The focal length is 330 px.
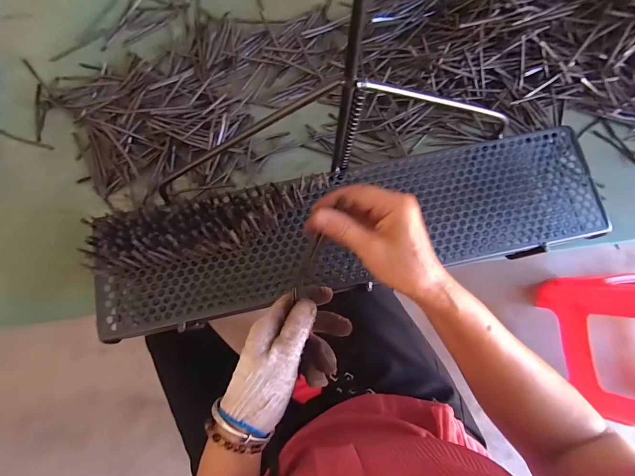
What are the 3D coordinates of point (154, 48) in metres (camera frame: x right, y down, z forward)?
(-0.259, -0.300, 0.525)

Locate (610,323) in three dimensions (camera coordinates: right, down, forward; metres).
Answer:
(1.033, 0.301, 1.163)

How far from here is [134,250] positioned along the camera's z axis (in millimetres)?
350

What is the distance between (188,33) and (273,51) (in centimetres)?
14.4

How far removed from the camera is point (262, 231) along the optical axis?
38.9 cm

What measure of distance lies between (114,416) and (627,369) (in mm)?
1698

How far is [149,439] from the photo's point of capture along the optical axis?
1.02m

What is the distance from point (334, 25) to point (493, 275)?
93.7 centimetres

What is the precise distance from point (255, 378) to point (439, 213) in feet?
0.90

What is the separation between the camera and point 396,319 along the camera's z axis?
1.573 ft

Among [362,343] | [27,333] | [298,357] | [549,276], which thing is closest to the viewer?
[298,357]

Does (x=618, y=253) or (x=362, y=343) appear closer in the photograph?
(x=362, y=343)

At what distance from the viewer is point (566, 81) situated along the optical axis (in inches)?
19.98

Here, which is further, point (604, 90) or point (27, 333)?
point (27, 333)

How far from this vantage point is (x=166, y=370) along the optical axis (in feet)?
1.84

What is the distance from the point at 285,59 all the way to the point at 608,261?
124.7cm

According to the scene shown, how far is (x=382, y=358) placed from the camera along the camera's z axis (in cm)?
47.1

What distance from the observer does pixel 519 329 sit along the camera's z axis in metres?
1.08

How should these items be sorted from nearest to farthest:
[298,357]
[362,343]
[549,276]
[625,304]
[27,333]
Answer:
[298,357] → [362,343] → [625,304] → [27,333] → [549,276]

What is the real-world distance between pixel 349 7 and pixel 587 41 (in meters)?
0.36

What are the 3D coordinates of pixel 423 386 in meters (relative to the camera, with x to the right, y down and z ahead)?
(0.145, 0.203, 0.451)

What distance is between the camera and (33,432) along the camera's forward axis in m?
0.99

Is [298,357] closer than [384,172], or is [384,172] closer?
[298,357]
